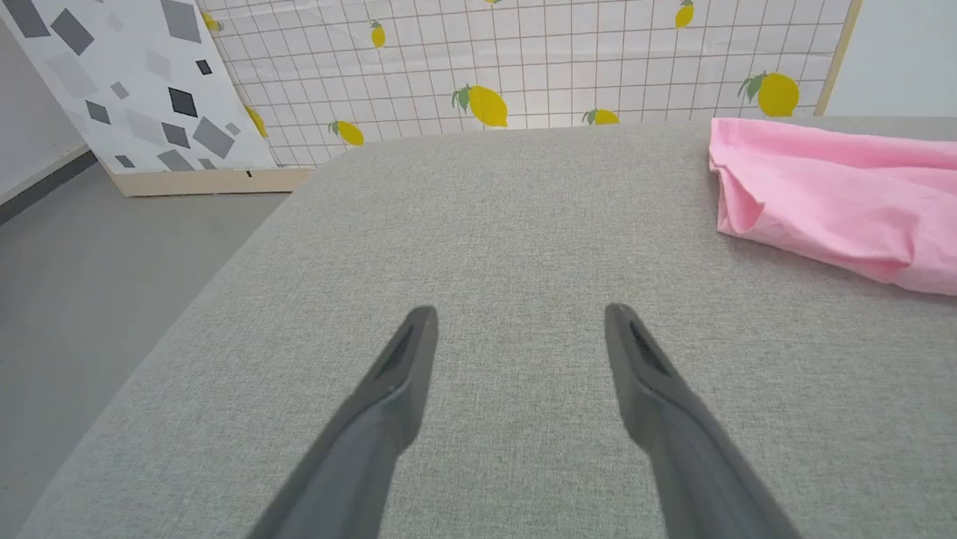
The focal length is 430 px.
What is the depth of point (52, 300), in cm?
95.6
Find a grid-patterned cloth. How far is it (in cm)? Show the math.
Position in the image: (573, 51)
Endpoints: (232, 77), (826, 77)
Size in pixels = 826 − 232 = 594 px
True size ≈ 123.9 cm
Depth = focal length × true size ÷ size in pixels = 430 × 123.9 ÷ 594 = 89.7 cm
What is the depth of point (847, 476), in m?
0.166
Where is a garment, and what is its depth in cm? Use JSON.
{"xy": [935, 215], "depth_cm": 20.9}
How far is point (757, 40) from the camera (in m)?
0.772
